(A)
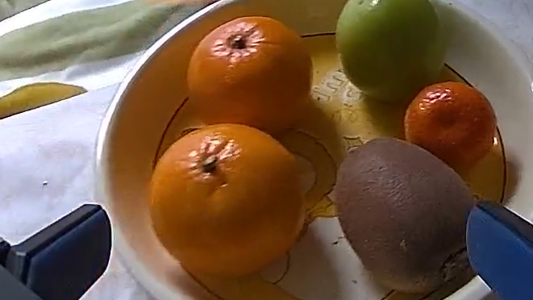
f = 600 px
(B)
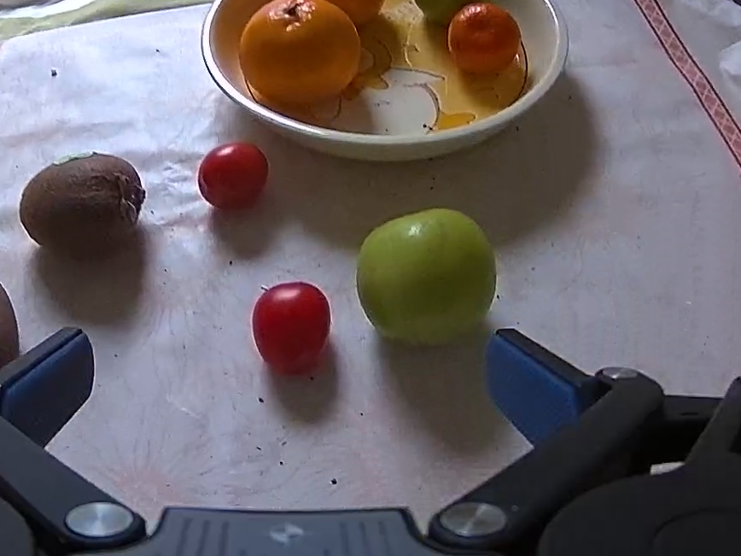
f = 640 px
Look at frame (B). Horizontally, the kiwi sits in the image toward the left.
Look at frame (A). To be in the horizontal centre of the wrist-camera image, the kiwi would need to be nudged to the left.
